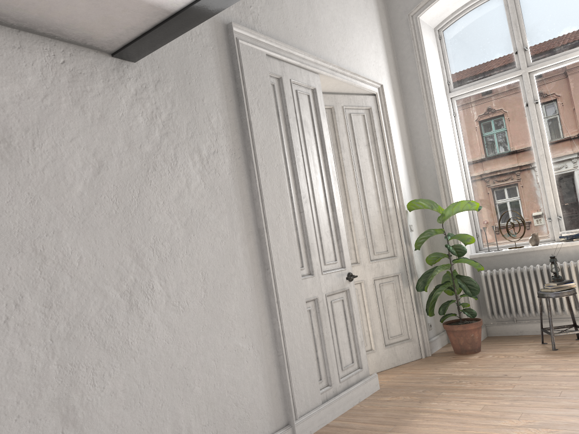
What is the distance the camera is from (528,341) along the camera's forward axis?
5.18m

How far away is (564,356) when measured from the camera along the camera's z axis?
173 inches

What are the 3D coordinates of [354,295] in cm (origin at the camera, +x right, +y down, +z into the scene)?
(57, 65, 434)

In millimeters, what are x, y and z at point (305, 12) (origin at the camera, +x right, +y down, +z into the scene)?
(138, -1855, 4455)

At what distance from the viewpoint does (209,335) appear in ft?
9.59

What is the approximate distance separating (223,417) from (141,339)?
0.74 m

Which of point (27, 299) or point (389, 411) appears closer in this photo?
point (27, 299)

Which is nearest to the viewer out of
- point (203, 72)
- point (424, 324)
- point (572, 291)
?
point (203, 72)

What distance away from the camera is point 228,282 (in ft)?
10.2

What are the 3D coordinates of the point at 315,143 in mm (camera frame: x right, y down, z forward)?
(220, -669, 4295)

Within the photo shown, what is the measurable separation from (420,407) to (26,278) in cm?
281

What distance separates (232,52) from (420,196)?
10.3ft

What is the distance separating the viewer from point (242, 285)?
322 cm

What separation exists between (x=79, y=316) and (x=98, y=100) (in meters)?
1.11

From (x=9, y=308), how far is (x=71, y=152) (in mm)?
787

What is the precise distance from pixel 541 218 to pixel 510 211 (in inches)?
12.9

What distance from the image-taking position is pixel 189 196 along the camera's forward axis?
9.81 feet

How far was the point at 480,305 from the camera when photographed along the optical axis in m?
5.74

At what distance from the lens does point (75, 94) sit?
2.50 m

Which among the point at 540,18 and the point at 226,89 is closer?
the point at 226,89

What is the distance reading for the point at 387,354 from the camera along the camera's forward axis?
4.95m

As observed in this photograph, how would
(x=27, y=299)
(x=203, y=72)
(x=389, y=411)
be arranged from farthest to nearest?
(x=389, y=411), (x=203, y=72), (x=27, y=299)

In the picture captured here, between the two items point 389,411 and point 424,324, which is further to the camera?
point 424,324
